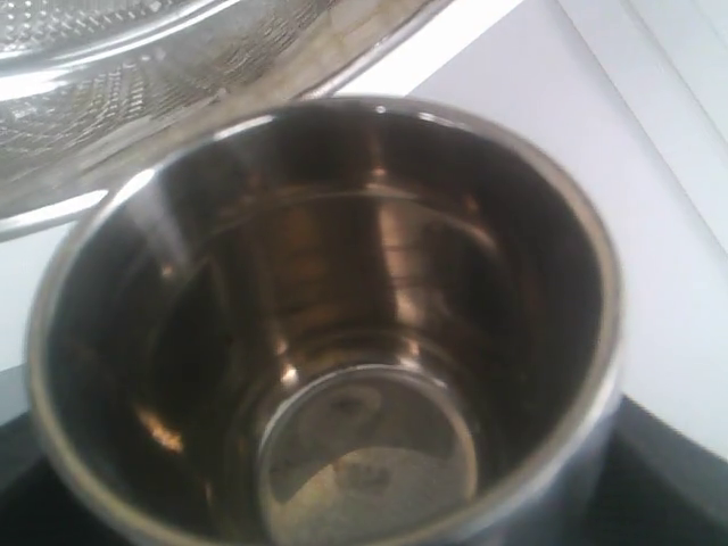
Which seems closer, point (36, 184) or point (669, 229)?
point (36, 184)

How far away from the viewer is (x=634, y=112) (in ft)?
2.386

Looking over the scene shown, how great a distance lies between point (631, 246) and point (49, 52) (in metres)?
0.682

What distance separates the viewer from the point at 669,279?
67.2 cm

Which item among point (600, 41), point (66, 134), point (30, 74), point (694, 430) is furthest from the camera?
point (600, 41)

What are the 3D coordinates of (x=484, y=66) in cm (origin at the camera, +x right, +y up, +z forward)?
(17.4, 26.1, 81.0)

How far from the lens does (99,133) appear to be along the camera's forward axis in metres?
0.212

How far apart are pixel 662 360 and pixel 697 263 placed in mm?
120

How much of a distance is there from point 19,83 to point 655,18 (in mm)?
768

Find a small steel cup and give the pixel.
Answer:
[342, 286]

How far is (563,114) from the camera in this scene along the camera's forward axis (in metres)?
0.768

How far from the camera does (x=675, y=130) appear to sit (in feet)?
2.303

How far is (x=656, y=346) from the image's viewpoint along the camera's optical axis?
671 mm

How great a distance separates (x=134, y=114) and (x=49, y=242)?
0.286 feet

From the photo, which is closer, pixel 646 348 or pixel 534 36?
pixel 646 348

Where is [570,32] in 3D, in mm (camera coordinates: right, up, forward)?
(284, 295, 774)

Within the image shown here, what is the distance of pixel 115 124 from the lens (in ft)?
0.700

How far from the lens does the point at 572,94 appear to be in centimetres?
76.6
